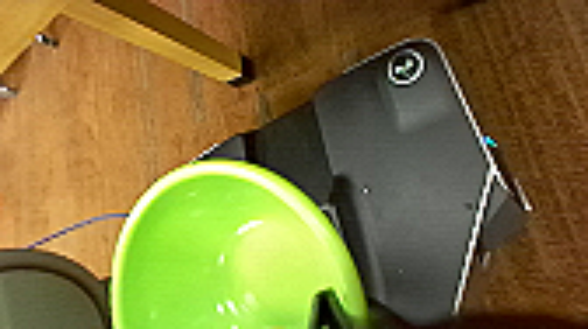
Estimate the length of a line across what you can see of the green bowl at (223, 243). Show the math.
Actual size ~ 9.6 cm
Edge pixels: (117, 243), (341, 243)
Size in the image = 341 - 117 = 224 px
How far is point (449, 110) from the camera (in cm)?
43.5
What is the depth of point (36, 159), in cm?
201.3
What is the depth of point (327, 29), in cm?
88.7
